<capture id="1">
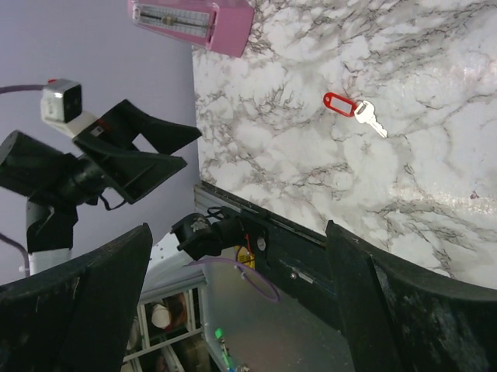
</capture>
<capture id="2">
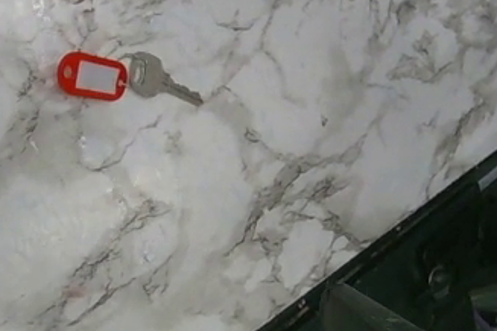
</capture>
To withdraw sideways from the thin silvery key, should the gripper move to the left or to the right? Right.
